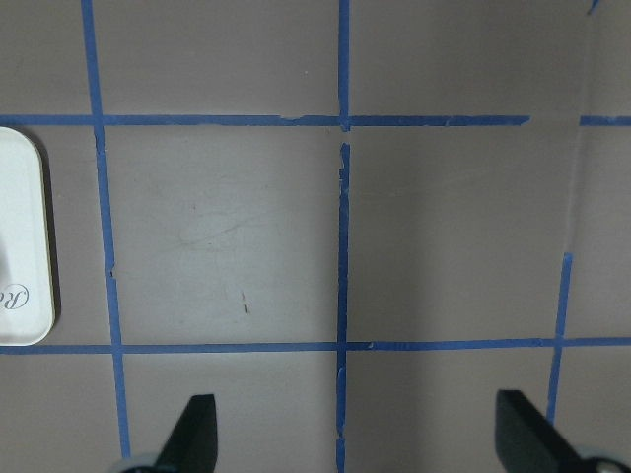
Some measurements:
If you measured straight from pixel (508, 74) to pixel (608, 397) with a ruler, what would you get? 38.2 cm
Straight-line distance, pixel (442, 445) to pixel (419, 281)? 20.2 cm
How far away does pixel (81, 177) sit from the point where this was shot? 45.3 cm
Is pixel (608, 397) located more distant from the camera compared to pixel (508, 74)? yes
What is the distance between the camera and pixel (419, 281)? 48.8 cm
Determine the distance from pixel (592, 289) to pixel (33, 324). 59.9 cm
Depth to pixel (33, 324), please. 47.9 cm
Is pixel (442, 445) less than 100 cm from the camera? yes
